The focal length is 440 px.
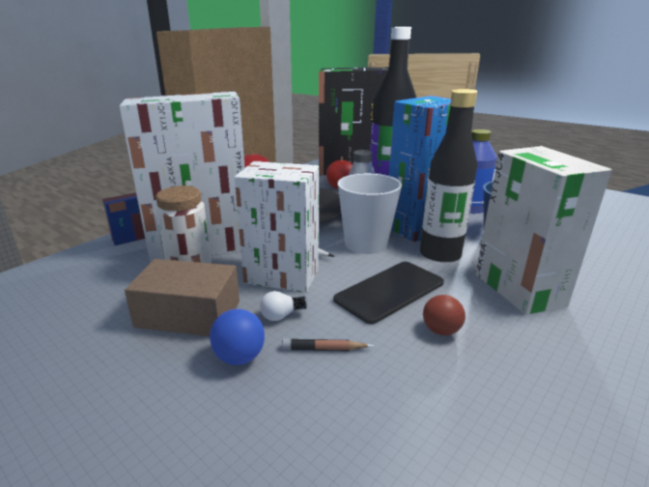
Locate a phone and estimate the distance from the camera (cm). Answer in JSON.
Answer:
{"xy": [387, 292], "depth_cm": 56.6}

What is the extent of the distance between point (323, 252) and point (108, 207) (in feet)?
1.118

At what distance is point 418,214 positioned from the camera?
0.689 metres

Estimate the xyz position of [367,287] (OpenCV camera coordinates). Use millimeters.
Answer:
(54, 57, 575)

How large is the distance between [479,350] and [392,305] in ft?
0.348

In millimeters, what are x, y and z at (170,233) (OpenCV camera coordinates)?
(-199, -13, 550)

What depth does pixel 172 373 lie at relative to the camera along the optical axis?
43.8cm

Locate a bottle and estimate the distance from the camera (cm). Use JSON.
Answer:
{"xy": [451, 184], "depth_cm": 60.0}

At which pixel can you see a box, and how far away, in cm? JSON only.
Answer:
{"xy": [539, 226], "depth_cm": 50.3}

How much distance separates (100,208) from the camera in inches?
100.90

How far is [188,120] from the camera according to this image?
566 mm

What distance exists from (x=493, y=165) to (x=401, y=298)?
0.358 meters

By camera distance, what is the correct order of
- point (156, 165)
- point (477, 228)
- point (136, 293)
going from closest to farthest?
point (136, 293)
point (156, 165)
point (477, 228)

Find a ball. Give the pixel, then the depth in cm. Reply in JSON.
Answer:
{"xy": [443, 315], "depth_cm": 48.1}

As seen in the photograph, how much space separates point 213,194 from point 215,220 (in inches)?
1.61

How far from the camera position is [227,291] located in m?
0.503

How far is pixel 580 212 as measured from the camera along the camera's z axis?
0.495 metres

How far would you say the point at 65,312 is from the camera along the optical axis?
0.525 meters

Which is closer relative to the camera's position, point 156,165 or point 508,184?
point 508,184

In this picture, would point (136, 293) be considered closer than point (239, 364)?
No

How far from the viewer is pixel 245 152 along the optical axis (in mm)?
2696
